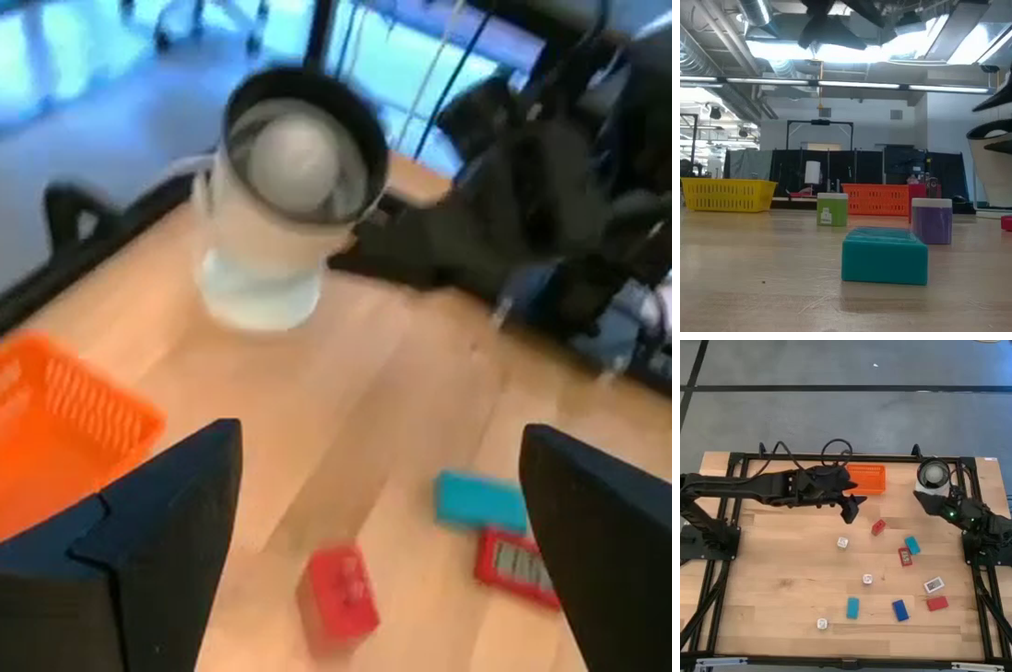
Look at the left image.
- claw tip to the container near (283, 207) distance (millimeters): 301
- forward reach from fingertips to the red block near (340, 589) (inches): 6.1
